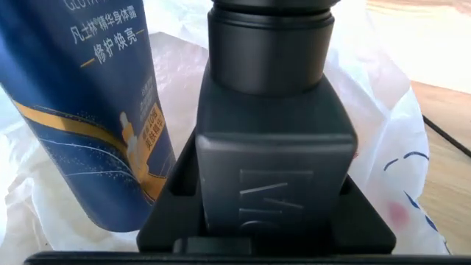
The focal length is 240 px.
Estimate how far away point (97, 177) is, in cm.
10.2
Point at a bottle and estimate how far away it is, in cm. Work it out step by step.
Pixel: (277, 143)
Edge pixels: (197, 119), (349, 119)
Size in pixels = 349 - 197 = 152 px
True size ≈ 3.7 cm
Distance from the camera = focal length × true size / size in pixels = 240 × 3.7 / 152 = 5.8 cm
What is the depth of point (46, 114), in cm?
8.0
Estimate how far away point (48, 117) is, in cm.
8.1
